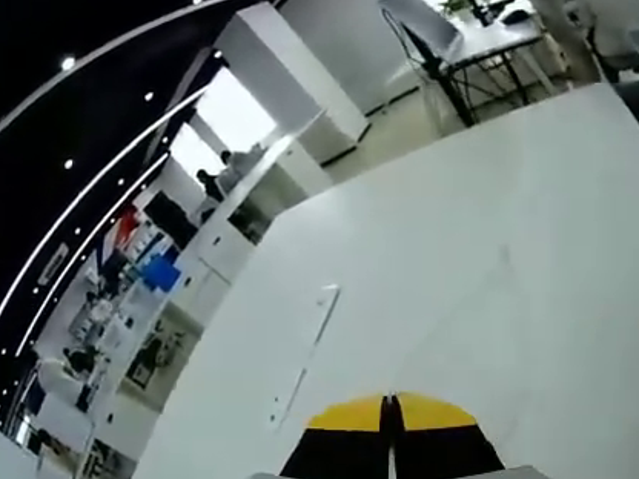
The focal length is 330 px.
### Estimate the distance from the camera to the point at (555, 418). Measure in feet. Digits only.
0.7

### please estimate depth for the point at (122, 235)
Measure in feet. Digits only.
17.2

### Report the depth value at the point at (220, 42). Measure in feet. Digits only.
13.5

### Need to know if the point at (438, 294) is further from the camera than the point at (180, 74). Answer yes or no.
no

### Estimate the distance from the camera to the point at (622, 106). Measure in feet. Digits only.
1.2

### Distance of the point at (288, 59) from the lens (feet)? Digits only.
13.2

